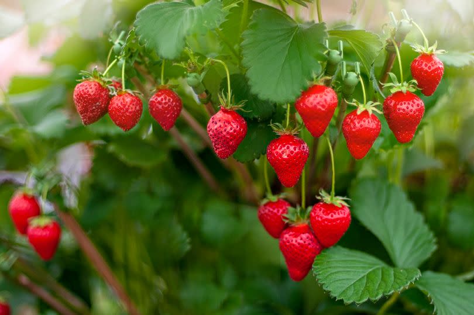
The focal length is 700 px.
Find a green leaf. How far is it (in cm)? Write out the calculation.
Location: (359, 275)
Edges: (313, 268), (411, 282)
Apparent span = sqrt((411 - 313)^2 + (282 - 268)^2) = 99 px
Real span: about 7.0 cm
Depth = focal length * real span / apparent span = 700 * 7.0 / 99 = 49.5 cm
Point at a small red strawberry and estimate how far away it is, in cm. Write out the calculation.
Location: (298, 244)
Edges: (297, 208), (300, 280)
Apparent span = sqrt((300 - 297)^2 + (280 - 208)^2) = 72 px
Real span: about 5.3 cm
Depth = focal length * real span / apparent span = 700 * 5.3 / 72 = 51.5 cm
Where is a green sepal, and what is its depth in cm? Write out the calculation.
Location: (332, 199)
Edges: (316, 196), (348, 204)
Apparent span = sqrt((348 - 316)^2 + (204 - 196)^2) = 33 px
Real span: about 2.4 cm
Depth = focal length * real span / apparent span = 700 * 2.4 / 33 = 50.9 cm
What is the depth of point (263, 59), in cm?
45.2
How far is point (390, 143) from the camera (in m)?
0.552
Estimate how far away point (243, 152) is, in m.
0.494
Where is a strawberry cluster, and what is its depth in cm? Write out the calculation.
Location: (304, 229)
Edges: (272, 236), (350, 218)
Apparent span = sqrt((350 - 272)^2 + (236 - 218)^2) = 80 px
Real span: about 5.8 cm
Depth = focal length * real span / apparent span = 700 * 5.8 / 80 = 50.8 cm
